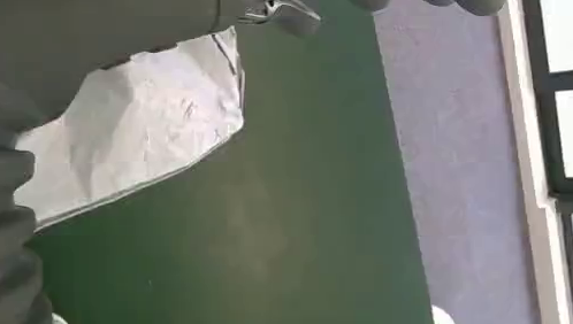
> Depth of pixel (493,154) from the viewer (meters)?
2.121 meters
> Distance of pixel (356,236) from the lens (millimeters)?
585 millimeters
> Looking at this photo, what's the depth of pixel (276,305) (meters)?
0.507 meters
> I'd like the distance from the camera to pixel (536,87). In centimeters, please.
232.2 centimeters
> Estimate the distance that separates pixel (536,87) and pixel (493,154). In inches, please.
20.5 inches
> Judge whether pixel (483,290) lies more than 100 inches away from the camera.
no
